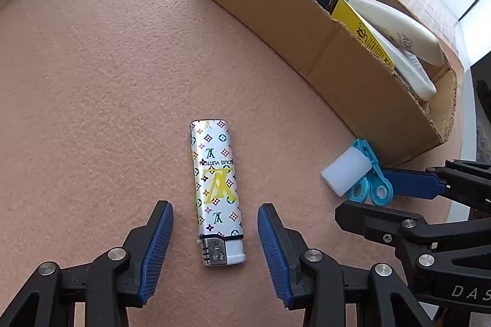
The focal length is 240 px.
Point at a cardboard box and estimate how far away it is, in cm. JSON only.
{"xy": [294, 32], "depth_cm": 15.8}
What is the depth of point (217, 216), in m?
0.121
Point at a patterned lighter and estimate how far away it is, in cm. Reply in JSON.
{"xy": [217, 190], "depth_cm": 12.6}
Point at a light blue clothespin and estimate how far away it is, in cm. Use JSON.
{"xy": [371, 180], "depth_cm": 14.9}
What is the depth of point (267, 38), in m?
0.185
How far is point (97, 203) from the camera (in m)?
0.122
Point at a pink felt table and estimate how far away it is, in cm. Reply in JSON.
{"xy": [76, 80], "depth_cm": 14.9}
